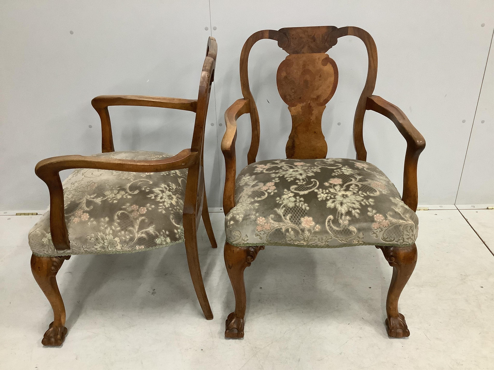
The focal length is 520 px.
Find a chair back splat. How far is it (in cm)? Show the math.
Position in the image: (308, 86)
Opposite edges: (301, 158), (314, 26)
Apparent size = √((314 - 301)² + (158 - 26)²) = 133 px
Real size ≈ 46.0 cm
Depth = focal length × real size / apparent size = 520 × 46.0 / 133 = 179.8 cm
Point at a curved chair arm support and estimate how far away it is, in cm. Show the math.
Position in the image: (100, 163)
Opposite edges: (51, 196), (196, 152)
Apparent size = √((196 - 51)² + (196 - 152)²) = 152 px
Real size ≈ 42.1 cm
Depth = focal length × real size / apparent size = 520 × 42.1 / 152 = 144.0 cm
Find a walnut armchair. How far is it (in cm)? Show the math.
Position in the image: (312, 176)
Opposite edges: (298, 28), (389, 334)
Apparent size = √((389 - 298)² + (334 - 28)²) = 319 px
Real size ≈ 96.7 cm
Depth = focal length × real size / apparent size = 520 × 96.7 / 319 = 157.6 cm
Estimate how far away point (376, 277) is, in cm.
189.7
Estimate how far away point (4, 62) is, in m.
2.042
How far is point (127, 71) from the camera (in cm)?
203.1
